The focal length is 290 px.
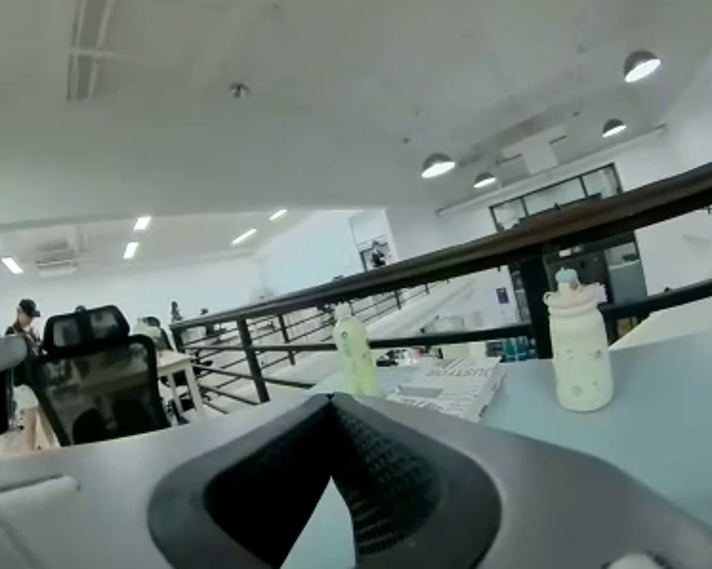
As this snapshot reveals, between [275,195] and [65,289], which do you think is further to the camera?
[65,289]

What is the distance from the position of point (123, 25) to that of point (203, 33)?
2.438ft

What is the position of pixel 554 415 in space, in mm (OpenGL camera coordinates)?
(278, -188, -356)

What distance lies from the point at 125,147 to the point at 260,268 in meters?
4.767

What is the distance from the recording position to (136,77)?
6.442 feet

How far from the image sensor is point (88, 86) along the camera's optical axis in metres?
1.685

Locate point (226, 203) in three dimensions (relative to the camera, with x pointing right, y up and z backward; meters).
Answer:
(-1.532, 0.940, -3.100)

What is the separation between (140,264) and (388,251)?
5.796m

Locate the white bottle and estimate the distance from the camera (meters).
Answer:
[581, 346], 0.325 meters

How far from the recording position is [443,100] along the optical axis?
3.986 m

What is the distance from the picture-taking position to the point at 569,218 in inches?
20.30

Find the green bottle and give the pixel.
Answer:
(356, 358)

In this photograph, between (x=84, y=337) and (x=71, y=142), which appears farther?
(x=71, y=142)

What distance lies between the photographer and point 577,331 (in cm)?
32.6

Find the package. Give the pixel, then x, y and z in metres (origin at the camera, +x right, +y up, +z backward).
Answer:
(443,384), at (0.158, -0.181, -0.507)

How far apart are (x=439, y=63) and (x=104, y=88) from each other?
405.9cm

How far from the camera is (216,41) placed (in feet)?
6.563

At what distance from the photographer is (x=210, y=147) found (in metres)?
2.856

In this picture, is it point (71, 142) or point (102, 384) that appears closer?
point (102, 384)

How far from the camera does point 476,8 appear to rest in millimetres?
2268
